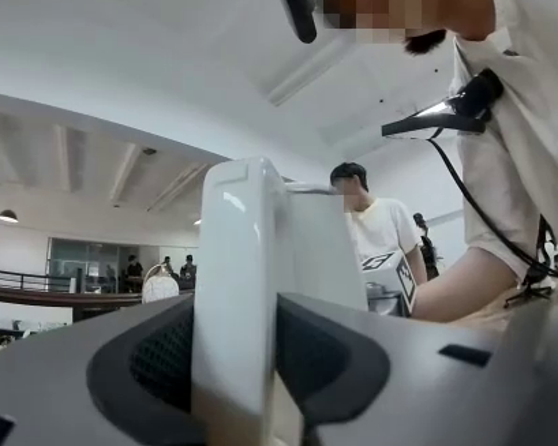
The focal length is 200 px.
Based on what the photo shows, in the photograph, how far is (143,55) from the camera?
1.277 meters

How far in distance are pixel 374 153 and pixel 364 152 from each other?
230 mm

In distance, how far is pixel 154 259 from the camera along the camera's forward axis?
586.5cm

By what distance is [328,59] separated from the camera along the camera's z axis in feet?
7.217

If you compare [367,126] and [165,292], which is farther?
[367,126]

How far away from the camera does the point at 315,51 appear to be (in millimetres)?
2236

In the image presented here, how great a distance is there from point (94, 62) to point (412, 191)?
5.347 m

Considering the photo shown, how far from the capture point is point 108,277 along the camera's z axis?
4.886 metres

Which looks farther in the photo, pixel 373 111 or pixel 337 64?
pixel 373 111

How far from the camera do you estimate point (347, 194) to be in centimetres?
122.9

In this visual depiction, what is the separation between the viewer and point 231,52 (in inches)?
79.74

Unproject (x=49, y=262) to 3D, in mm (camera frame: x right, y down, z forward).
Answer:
(-6289, 1423, 3597)

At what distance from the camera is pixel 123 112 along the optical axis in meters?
1.096

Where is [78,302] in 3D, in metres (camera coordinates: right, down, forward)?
(-1.023, 0.474, 0.750)

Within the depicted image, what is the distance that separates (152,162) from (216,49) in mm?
3035

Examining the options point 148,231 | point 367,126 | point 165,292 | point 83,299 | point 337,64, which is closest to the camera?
point 165,292

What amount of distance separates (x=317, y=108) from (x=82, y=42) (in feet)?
10.763

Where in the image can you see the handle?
(239, 284)
